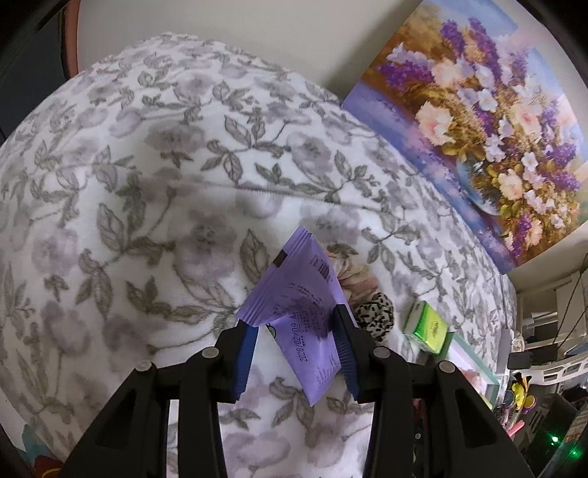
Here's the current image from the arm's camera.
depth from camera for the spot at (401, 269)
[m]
Estimated at 0.263 meters.
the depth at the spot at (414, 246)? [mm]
Around 290 millimeters.
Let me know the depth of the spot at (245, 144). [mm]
Around 248 millimeters.
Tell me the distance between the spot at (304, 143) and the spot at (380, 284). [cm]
The distance is about 20.1 centimeters.
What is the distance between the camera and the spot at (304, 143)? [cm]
It's 28.3 centimeters away.
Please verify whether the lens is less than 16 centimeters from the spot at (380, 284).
No.
